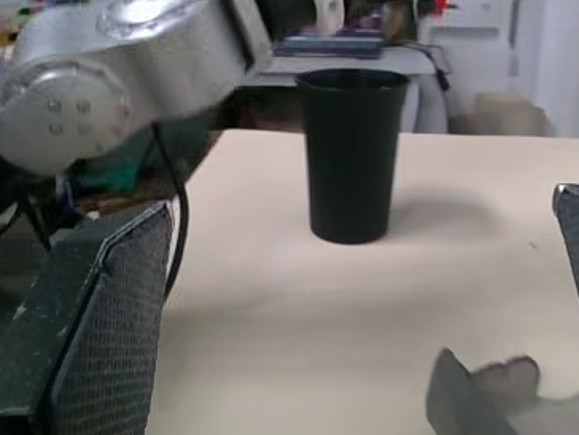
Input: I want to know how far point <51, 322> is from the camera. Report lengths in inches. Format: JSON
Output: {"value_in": 2.5}
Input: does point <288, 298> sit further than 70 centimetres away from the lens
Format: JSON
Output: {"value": false}
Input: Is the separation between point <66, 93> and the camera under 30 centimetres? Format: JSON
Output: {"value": true}
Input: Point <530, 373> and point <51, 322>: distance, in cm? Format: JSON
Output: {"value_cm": 25.3}
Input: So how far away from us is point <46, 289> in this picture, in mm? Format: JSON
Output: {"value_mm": 69}
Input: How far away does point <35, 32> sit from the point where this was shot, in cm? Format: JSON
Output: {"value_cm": 26.9}
